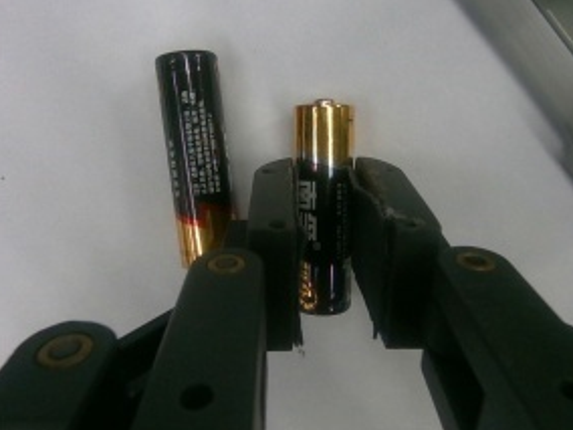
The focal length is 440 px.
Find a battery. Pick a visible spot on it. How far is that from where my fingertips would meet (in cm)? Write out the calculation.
Where the fingertips would meet: pixel (326, 231), depth ~ 11.2 cm
Battery: pixel (186, 69), depth ~ 9.4 cm
Forward = object depth - fingertip depth = 9.4 - 11.2 = -1.8 cm
Right of the fingertips ~ -3.1 cm
Down from the fingertips ~ -3.6 cm
Straight-line distance = sqrt(forward**2 + right**2 + down**2) = sqrt((-1.8)**2 + (-3.1)**2 + (-3.6)**2) = 5.1 cm
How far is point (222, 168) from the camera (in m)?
0.099
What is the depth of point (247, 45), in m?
0.105
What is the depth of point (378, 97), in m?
0.108
